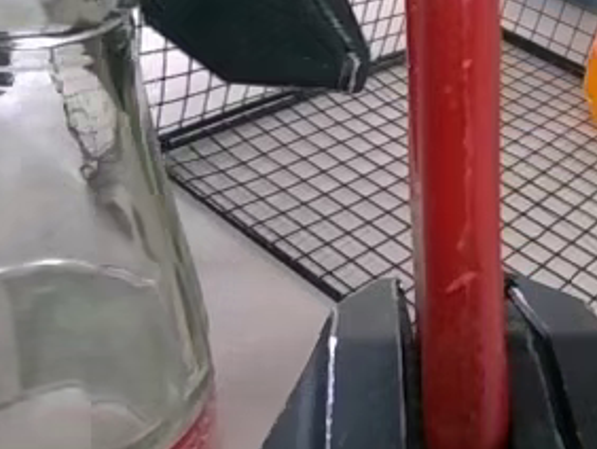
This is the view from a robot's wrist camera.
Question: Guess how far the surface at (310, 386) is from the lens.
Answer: 72 mm, roughly.

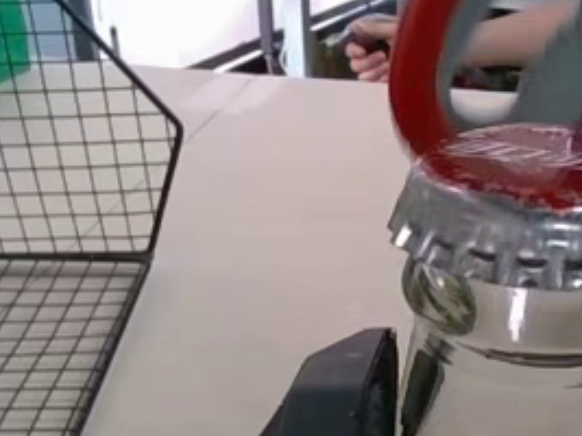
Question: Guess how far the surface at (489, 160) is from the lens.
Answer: 87 mm, roughly.

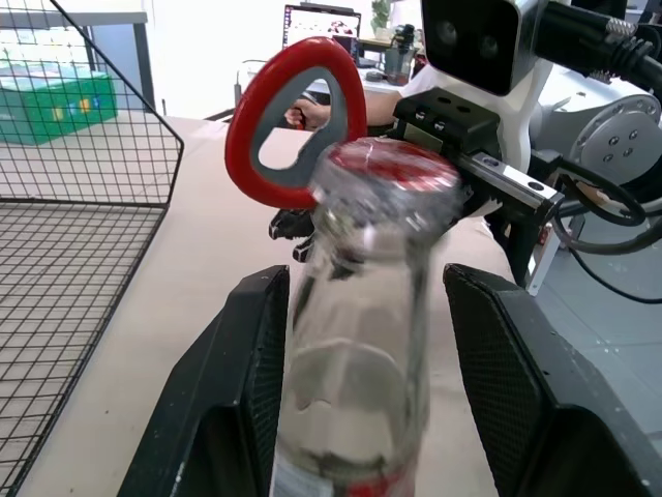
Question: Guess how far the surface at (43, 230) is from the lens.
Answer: 364 mm, roughly.

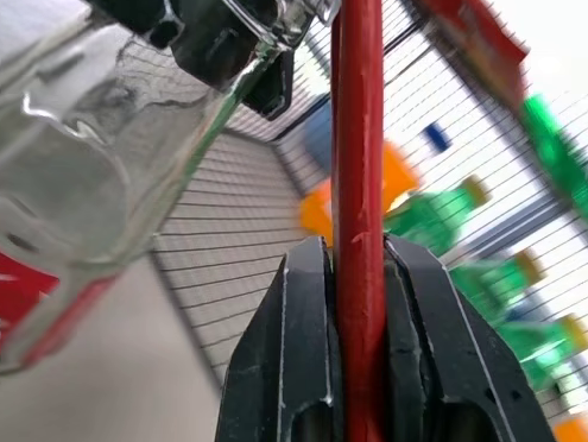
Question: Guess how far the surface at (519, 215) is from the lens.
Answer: 767 mm, roughly.

